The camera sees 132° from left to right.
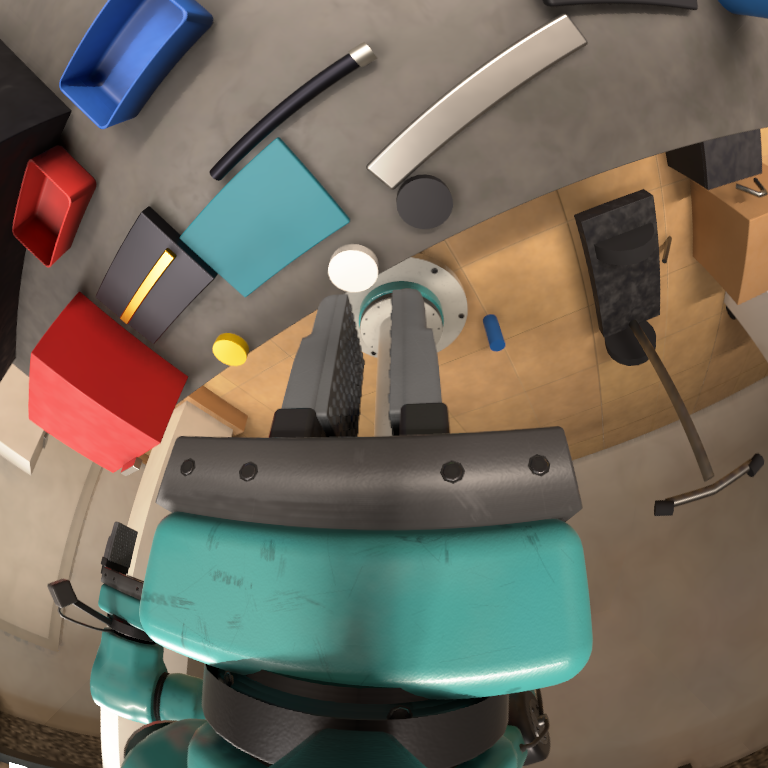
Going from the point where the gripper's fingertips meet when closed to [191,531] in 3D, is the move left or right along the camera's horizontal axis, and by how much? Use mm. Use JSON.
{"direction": "left", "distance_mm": 38}

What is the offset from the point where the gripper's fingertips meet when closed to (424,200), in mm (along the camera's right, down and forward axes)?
(39, -144, 139)

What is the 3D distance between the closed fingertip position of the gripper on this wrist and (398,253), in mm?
230

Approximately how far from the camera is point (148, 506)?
1.294 meters

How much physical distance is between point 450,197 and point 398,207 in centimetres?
4.8

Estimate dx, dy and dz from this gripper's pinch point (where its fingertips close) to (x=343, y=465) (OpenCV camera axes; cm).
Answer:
(-0.5, 3.8, -6.4)

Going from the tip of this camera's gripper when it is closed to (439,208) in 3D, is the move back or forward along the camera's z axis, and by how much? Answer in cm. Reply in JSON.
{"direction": "forward", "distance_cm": 14.4}

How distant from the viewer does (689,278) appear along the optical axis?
3.471 feet

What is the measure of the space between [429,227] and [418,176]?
5.1 centimetres

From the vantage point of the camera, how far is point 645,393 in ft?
5.719

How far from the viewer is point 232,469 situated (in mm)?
68

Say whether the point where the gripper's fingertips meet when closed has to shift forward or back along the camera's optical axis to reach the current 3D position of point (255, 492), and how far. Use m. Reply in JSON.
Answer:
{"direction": "back", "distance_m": 0.066}

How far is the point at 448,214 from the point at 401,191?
4.9cm

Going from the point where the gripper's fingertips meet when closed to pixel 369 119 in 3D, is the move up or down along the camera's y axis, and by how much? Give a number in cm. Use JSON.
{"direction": "up", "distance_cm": 20.3}

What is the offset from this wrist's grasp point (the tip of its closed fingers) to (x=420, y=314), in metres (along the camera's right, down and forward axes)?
(0.014, -0.001, -0.026)

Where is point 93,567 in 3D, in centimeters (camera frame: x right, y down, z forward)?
(-254.5, 160.8, 180.6)

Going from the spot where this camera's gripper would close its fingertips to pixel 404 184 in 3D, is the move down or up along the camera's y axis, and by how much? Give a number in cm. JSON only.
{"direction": "up", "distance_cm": 15.7}

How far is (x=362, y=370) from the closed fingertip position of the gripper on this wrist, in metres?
0.019

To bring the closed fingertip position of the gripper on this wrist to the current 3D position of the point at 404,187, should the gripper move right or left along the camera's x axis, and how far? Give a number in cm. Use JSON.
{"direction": "right", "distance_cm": 2.1}

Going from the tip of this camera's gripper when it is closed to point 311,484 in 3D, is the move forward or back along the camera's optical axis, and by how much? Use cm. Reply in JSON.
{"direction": "back", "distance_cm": 6.6}
